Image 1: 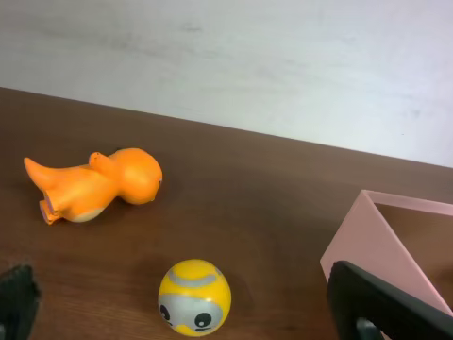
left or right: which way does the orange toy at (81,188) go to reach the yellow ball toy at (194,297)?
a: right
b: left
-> a
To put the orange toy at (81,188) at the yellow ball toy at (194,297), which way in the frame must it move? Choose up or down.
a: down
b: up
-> a
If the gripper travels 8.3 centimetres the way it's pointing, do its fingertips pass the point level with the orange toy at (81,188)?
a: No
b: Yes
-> a
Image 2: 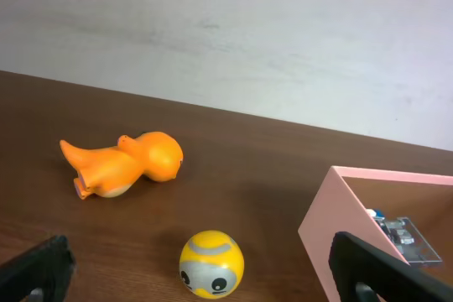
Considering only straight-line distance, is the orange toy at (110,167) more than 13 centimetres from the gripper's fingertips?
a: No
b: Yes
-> b
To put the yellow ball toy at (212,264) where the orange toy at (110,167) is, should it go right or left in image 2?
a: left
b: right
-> a
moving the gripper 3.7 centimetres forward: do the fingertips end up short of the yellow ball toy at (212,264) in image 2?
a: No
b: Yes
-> b
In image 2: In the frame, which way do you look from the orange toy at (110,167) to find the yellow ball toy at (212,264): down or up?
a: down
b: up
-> a
